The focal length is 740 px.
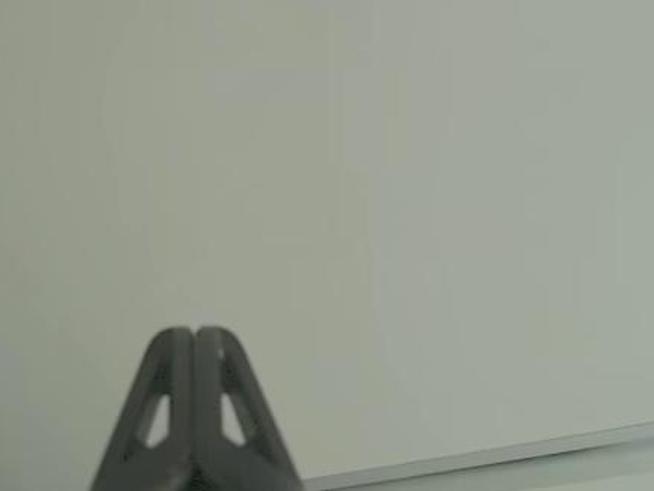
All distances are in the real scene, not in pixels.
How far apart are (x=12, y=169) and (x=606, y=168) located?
544mm

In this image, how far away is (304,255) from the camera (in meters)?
0.729

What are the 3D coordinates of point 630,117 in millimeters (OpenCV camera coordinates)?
(263, -111, 695)

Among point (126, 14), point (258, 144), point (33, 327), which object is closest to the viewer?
point (126, 14)

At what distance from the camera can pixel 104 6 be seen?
1.935 ft

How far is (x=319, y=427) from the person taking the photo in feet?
2.777

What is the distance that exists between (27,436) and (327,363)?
36.4 cm

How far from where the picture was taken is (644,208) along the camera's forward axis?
2.434 feet

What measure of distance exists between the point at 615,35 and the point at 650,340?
33.8cm

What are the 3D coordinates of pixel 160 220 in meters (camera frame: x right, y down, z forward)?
(-0.158, -0.024, 0.692)

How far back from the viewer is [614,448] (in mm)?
894

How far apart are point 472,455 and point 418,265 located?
0.931ft

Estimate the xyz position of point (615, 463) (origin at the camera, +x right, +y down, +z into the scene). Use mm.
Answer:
(338, 258, 904)

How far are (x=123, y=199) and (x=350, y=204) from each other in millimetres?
215

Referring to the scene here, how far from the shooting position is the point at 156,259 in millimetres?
714

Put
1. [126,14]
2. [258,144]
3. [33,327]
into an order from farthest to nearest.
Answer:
[33,327], [258,144], [126,14]

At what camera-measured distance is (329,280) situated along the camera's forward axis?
29.39 inches

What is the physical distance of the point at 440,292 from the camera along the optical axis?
2.519 feet

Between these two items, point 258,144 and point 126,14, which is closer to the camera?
point 126,14

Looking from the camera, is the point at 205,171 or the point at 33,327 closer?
the point at 205,171

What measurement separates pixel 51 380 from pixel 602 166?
598mm

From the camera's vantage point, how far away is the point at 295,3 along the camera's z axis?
610 millimetres

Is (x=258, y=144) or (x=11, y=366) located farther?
(x=11, y=366)
